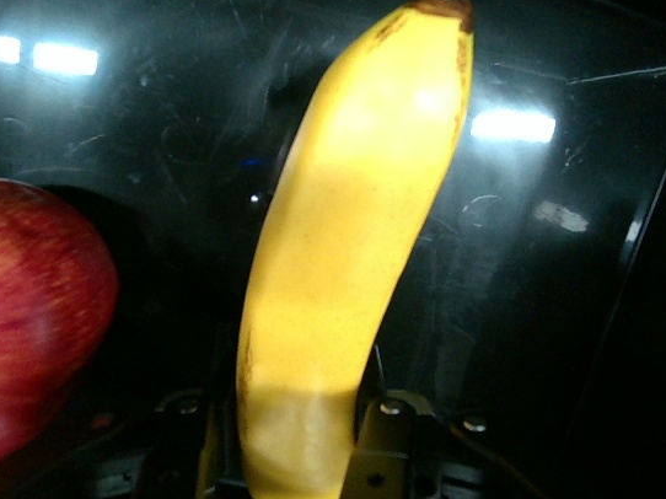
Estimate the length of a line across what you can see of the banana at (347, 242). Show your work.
Physical size ≈ 3.5 cm
Edges: (267, 215), (406, 262)
Apparent size = √((406 - 267)² + (262 - 215)²) = 147 px
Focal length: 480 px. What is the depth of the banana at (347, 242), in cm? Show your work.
Distance = focal length × physical size / apparent size = 480 × 3.5 / 147 = 11.4 cm
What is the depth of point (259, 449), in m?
0.119
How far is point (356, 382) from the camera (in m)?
0.120
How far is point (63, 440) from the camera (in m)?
0.103
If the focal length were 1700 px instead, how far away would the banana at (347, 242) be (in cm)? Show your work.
Distance = focal length × physical size / apparent size = 1700 × 3.5 / 147 = 40.5 cm
